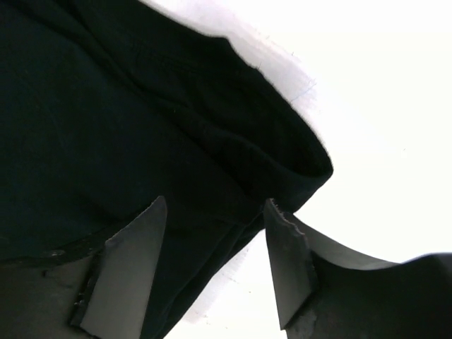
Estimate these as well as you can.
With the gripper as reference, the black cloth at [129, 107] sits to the left.
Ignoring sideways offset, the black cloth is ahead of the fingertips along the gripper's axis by 55 millimetres.
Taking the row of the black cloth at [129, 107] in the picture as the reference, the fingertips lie below it.
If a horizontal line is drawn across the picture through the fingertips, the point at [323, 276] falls below it.
